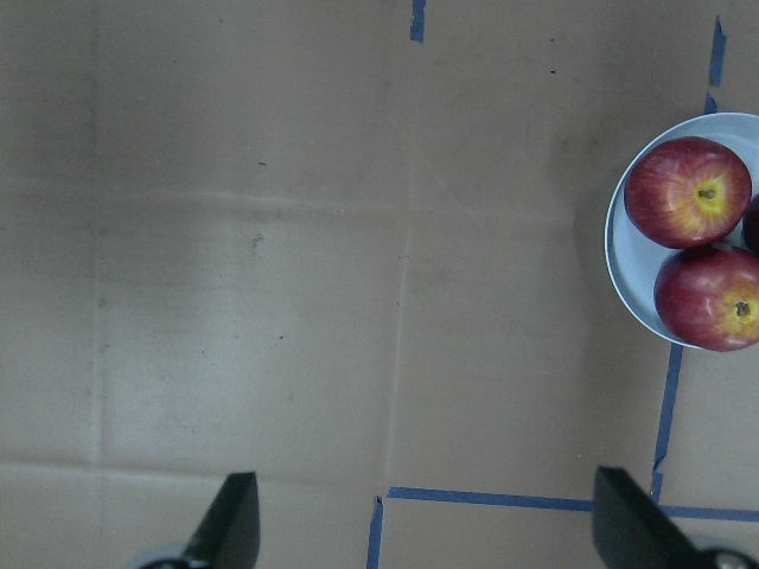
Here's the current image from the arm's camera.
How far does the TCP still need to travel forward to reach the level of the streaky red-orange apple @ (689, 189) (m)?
0.221 m
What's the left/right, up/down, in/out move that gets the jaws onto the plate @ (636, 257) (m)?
0.187 m to the right; 0.051 m up; 0.284 m forward
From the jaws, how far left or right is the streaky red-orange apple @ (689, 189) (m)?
0.192 m to the right
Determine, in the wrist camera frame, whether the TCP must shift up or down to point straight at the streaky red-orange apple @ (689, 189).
up
